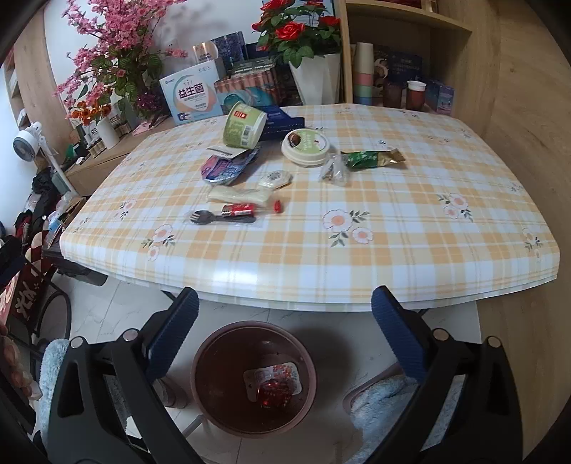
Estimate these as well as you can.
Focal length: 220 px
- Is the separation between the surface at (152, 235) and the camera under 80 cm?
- yes
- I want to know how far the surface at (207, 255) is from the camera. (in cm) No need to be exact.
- The surface at (207, 255) sits about 27 cm away.
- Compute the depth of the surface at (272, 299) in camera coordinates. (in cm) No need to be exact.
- Looks like 24 cm.
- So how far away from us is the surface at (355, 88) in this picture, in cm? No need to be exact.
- Roughly 57 cm from the viewpoint.
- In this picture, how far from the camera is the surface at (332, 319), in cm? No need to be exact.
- The camera is 67 cm from the surface at (332, 319).
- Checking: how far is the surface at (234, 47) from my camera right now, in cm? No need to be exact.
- About 63 cm.
